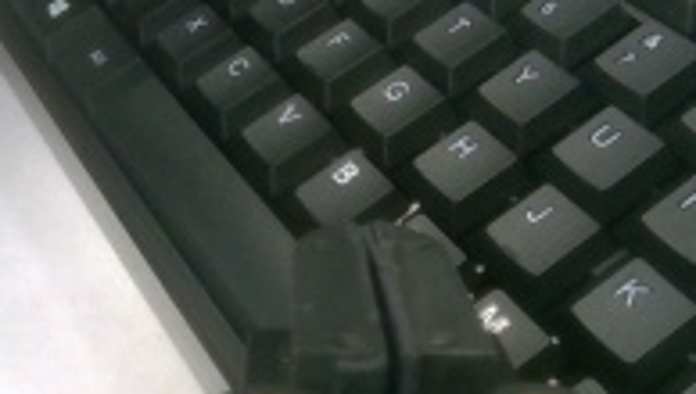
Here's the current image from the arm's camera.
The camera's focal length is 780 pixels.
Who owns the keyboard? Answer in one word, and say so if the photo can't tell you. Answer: Unknown
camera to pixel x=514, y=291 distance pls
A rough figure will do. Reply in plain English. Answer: Close to 126 millimetres.
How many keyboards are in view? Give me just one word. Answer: One
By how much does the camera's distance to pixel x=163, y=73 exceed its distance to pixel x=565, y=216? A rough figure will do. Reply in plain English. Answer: 43 millimetres.
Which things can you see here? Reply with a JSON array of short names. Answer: ["black keyboard", "dark gripper fingers", "pale surface"]
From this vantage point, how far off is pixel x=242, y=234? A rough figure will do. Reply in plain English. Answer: It's roughly 140 millimetres from the lens.
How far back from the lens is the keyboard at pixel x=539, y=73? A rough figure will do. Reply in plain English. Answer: Close to 146 millimetres.
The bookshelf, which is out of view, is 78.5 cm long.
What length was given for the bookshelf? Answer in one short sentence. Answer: The bookshelf is given as 78.5 cm long.
